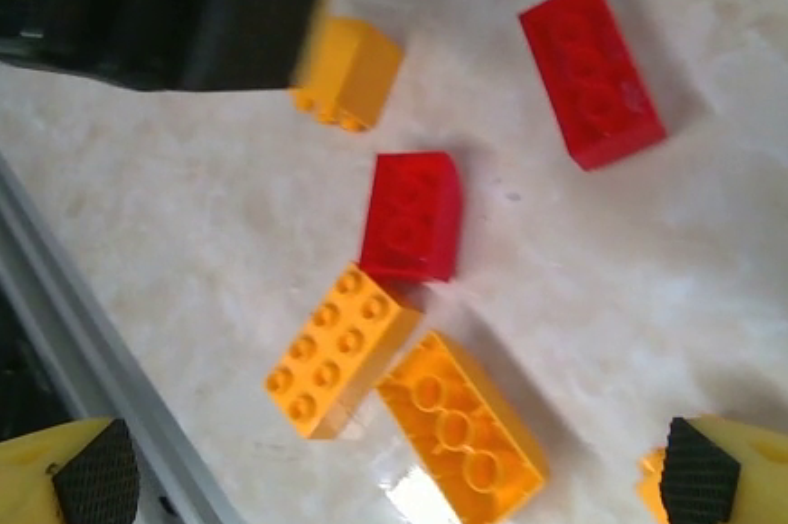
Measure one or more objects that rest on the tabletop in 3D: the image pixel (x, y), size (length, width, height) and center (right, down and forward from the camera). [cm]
red toy brick: [412, 228], [4.8, 3.3, 2.3], [1.1, -1.6, 28.0] cm
orange toy brick: [351, 338], [6.3, 3.3, 2.3], [-1.8, 3.6, 28.5] cm

